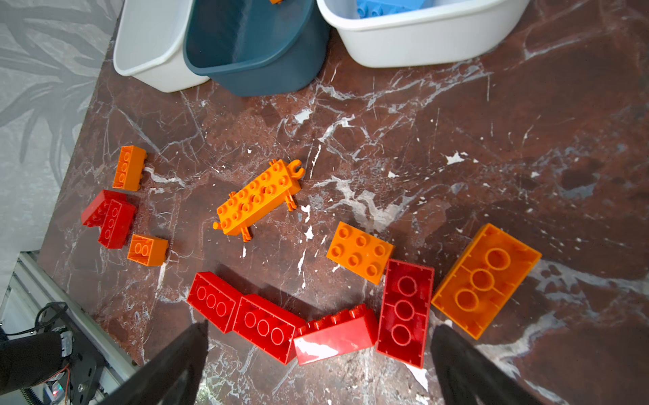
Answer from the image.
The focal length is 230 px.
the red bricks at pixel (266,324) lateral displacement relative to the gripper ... Left 4.4 cm
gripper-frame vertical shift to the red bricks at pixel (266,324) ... Down 10.2 cm
